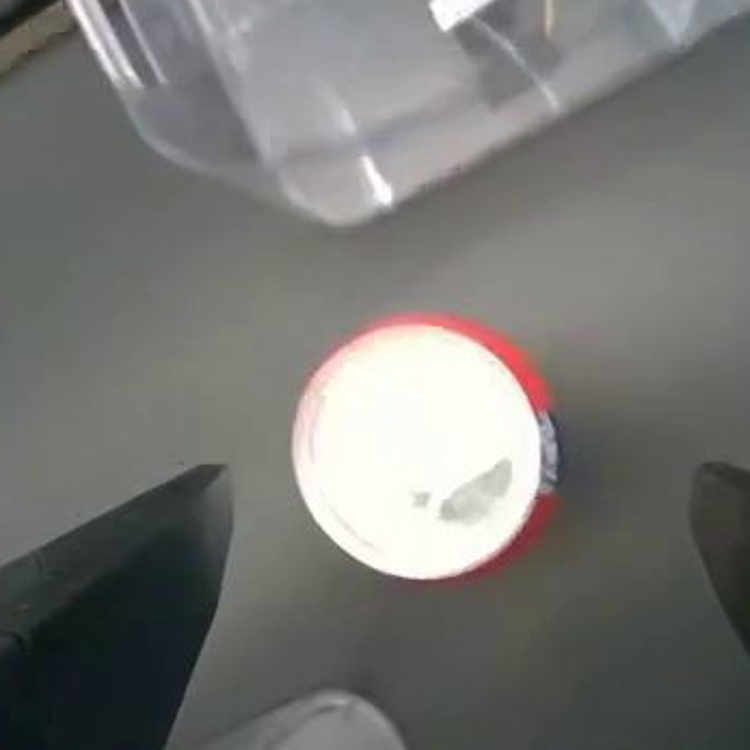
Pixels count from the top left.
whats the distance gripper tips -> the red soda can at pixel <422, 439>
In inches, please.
1.7 in
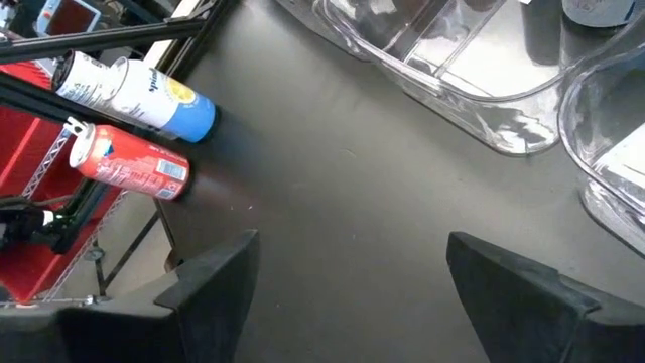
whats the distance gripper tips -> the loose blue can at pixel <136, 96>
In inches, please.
14.3 in
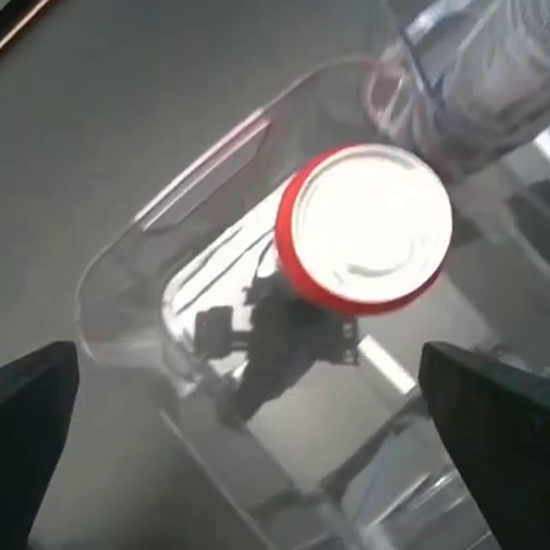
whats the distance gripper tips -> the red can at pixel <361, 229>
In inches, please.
3.3 in
